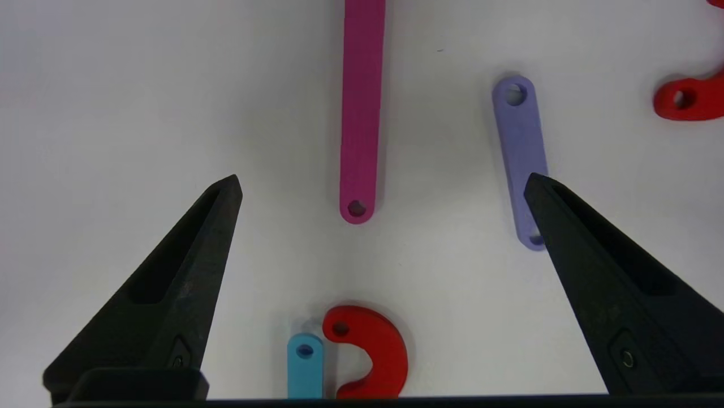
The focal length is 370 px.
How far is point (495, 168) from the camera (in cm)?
18.2
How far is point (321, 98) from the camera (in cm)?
17.8
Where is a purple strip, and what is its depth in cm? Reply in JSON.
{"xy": [520, 153], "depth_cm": 17.4}
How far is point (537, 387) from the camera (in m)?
0.212
